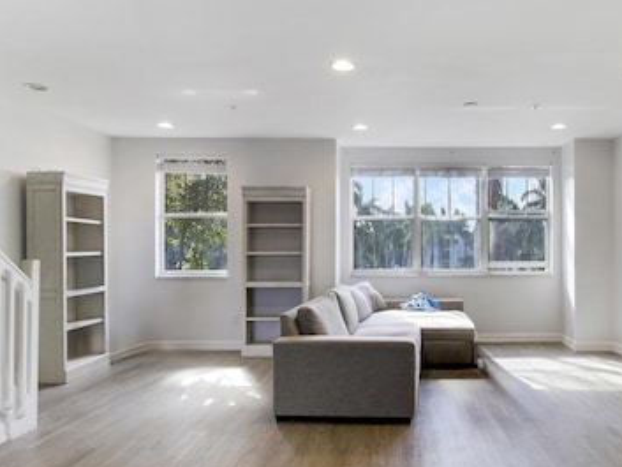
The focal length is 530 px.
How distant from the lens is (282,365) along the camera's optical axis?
12.6ft

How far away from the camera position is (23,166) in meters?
5.39

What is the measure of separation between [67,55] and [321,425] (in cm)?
308

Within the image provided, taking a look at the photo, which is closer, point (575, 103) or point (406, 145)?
point (575, 103)

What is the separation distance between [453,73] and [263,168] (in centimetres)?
320

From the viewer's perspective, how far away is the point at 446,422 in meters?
3.63

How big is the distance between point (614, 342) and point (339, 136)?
4.07m

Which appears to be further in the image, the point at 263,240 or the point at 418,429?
the point at 263,240

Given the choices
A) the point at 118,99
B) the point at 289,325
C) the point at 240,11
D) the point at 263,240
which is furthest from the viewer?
the point at 263,240

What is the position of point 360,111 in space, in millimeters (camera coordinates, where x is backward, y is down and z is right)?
(-5140, -1162, 502)

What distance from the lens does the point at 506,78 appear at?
12.9ft

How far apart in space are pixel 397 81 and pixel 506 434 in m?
2.72

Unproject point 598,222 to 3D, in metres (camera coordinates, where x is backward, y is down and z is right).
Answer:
(-5.95, -0.14, 3.46)

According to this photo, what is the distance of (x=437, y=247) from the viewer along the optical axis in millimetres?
6897

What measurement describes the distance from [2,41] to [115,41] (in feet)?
2.39

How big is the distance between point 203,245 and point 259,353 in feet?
5.05

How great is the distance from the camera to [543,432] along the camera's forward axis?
3.28m

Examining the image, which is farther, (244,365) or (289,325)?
(244,365)

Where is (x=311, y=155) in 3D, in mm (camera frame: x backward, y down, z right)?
(-6493, -922, 41)

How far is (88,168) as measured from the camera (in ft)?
21.0

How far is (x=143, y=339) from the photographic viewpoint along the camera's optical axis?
22.3ft

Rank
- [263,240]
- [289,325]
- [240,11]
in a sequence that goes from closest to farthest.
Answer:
1. [240,11]
2. [289,325]
3. [263,240]

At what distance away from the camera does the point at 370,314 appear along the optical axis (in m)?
6.00
